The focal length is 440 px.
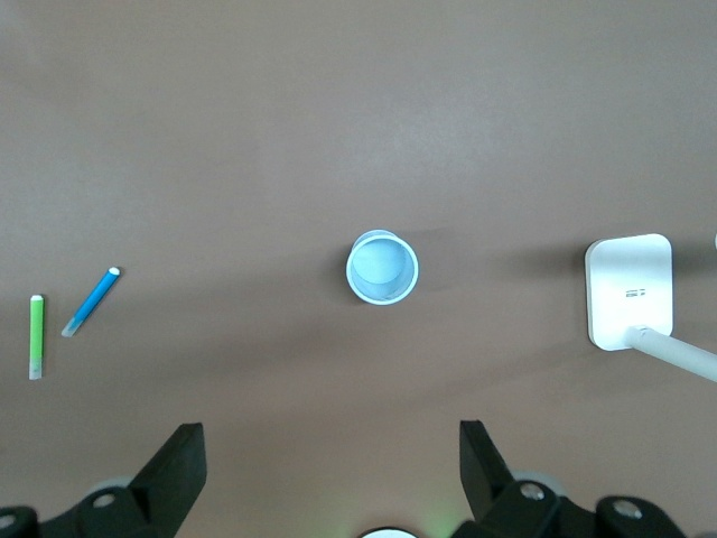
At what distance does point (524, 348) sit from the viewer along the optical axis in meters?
0.665

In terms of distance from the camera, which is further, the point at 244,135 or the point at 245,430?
the point at 245,430

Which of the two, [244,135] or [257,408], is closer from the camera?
[244,135]

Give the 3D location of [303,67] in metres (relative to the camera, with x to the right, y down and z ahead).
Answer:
(-0.081, -0.282, 0.600)

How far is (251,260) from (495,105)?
415 mm

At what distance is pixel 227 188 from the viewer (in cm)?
62.7

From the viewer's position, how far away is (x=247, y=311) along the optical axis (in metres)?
0.657

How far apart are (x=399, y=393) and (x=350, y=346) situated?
10.9 centimetres

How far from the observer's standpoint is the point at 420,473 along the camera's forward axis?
2.298 feet

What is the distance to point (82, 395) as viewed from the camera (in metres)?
0.680

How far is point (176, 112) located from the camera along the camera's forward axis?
0.610 metres

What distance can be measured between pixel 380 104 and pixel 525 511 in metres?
0.586

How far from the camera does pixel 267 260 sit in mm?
644

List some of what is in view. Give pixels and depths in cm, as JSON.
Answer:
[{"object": "blue cup", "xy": [383, 267], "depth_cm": 63.8}, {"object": "blue marker", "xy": [93, 300], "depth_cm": 64.4}]

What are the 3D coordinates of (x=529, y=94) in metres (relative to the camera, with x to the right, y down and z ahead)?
(0.236, -0.247, 0.604)

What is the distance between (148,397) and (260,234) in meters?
0.318

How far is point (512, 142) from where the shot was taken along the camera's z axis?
0.615 metres
